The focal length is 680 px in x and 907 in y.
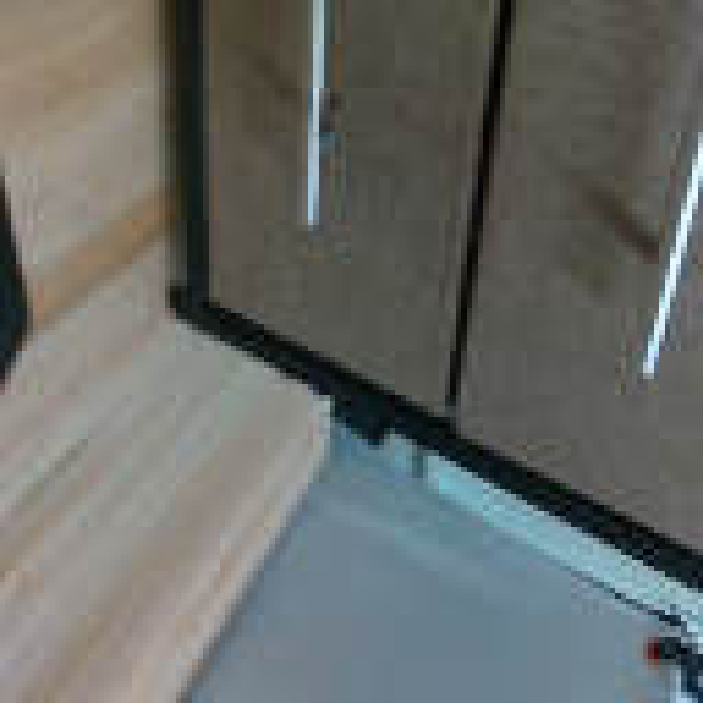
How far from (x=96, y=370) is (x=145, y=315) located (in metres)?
0.054

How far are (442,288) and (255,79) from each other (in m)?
0.161

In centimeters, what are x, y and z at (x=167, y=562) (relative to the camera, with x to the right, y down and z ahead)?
(-16.8, 14.5, 61.9)

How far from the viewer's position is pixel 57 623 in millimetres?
499

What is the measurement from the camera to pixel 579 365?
0.406m

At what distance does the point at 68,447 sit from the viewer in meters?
0.474

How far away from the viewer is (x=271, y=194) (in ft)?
1.536

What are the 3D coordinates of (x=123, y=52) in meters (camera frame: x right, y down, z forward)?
(-0.150, -0.146, 0.448)

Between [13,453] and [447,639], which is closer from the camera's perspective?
[13,453]

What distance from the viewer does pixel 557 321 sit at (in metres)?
0.404

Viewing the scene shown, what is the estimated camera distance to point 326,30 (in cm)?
41.3

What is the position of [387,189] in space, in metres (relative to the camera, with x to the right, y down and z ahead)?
(0.022, -0.075, 0.426)

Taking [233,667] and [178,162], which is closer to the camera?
[178,162]

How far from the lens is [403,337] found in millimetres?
451

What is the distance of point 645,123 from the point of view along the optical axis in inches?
13.94

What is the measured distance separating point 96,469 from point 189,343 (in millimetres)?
116

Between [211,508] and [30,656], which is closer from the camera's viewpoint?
[30,656]

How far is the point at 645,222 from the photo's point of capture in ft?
1.205

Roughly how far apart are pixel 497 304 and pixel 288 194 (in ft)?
0.497

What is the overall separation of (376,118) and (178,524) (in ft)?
1.152

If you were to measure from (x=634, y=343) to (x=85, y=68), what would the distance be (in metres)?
0.349
